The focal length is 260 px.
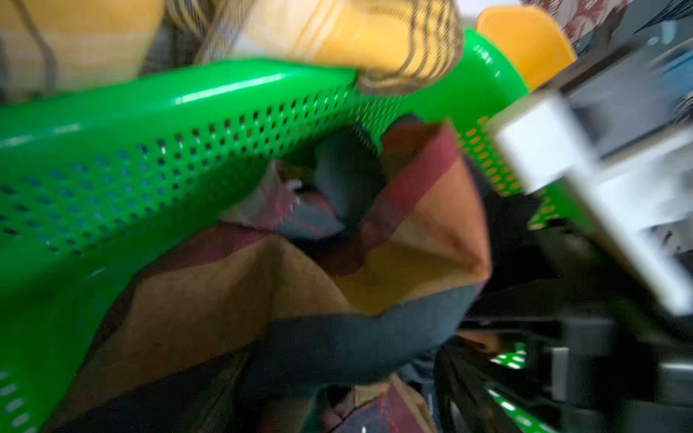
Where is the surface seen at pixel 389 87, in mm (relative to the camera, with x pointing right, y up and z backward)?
(24, 67, -144)

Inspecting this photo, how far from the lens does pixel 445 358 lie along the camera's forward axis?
73 mm

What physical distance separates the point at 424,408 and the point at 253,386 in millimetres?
58

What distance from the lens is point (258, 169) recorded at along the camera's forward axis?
6.18 inches

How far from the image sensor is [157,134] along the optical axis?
10.5 cm

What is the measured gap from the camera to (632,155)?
0.090 m

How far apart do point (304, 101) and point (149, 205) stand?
0.095m

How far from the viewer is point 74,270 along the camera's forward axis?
13.9 centimetres

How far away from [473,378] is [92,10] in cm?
14.7

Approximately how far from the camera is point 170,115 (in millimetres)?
101

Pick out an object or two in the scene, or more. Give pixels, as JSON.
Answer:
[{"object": "dark green-and-rust plaid shirt", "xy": [251, 301]}]

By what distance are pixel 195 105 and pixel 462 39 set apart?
0.145 metres

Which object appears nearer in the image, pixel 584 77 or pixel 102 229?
pixel 584 77

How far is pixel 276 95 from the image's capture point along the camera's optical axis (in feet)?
0.398

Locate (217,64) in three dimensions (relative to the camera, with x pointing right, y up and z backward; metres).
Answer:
(-0.053, 0.058, -0.104)

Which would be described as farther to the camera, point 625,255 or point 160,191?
point 160,191

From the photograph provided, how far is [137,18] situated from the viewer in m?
0.089

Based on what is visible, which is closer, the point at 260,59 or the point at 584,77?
the point at 584,77
